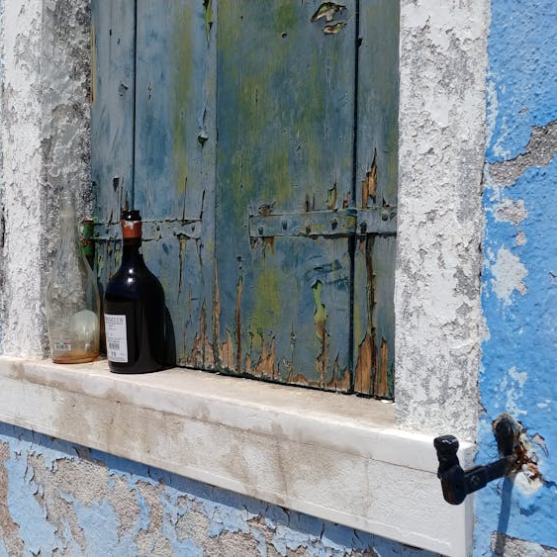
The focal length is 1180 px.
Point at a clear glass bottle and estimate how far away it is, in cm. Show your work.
Position in the image: (72, 297)
Edges: (68, 194), (74, 362)
Size in pixels = sqrt((74 - 68)**2 + (362 - 194)**2) = 168 px
Actual size ~ 31.5 cm
Depth = focal length * actual size / size in pixels = 1180 * 31.5 / 168 = 221.2 cm
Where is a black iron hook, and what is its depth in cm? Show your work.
Position in the image: (476, 474)
Edges: (441, 485), (519, 430)
Size in pixels = sqrt((519 - 441)**2 + (485 - 430)**2) = 95 px
Actual size ~ 11.8 cm
Depth = focal length * actual size / size in pixels = 1180 * 11.8 / 95 = 146.6 cm
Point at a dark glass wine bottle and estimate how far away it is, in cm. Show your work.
Position in the image: (134, 308)
Edges: (130, 211), (136, 371)
Size in pixels = sqrt((136 - 130)**2 + (371 - 211)**2) = 160 px
Actual size ~ 27.8 cm
Depth = focal length * actual size / size in pixels = 1180 * 27.8 / 160 = 205.0 cm
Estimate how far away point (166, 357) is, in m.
2.119
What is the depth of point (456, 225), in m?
1.566
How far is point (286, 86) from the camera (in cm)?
189.4
